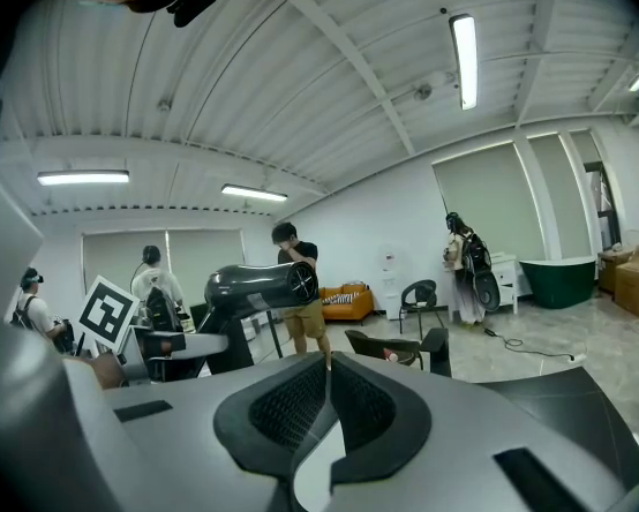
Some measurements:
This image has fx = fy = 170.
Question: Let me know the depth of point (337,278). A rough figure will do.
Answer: Approximately 355 cm.

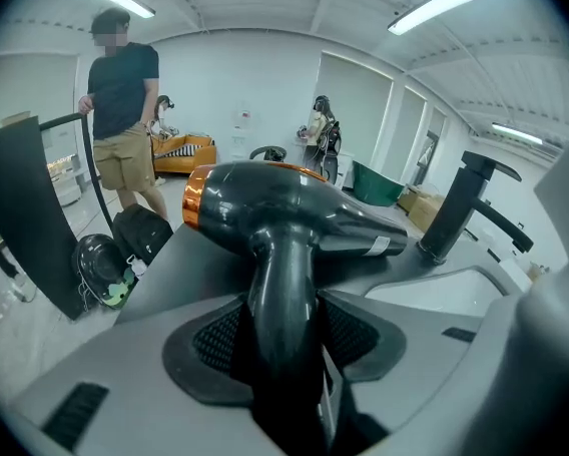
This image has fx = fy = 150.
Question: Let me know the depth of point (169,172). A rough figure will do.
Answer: Approximately 221 cm.

